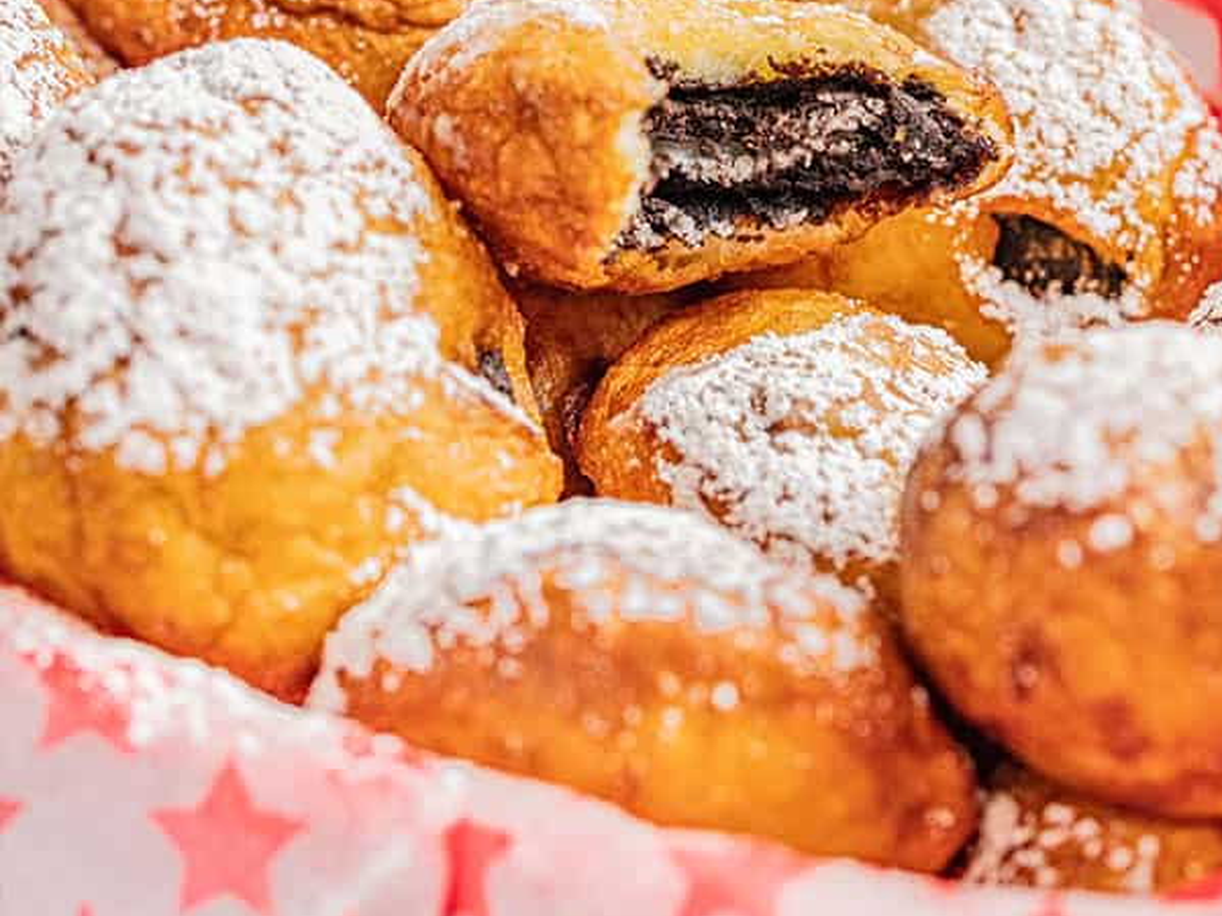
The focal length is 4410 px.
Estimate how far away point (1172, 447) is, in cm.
41.3
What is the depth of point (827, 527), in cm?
44.2
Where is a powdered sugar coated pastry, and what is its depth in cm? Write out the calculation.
Pixel: (659, 680)
Opposite edges: (366, 600), (972, 778)
Apparent size = sqrt((972 - 366)^2 + (778 - 600)^2) = 632 px
True size ≈ 6.0 cm
Distance from the camera = focal length * true size / apparent size = 4410 * 6.0 / 632 = 41.9 cm
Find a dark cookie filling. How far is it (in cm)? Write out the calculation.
Pixel: (796, 156)
Opposite edges: (653, 174), (986, 135)
Apparent size = sqrt((986 - 653)^2 + (174 - 135)^2) = 335 px
True size ≈ 3.6 cm
Distance from the camera = focal length * true size / apparent size = 4410 * 3.6 / 335 = 47.4 cm
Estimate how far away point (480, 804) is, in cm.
41.0
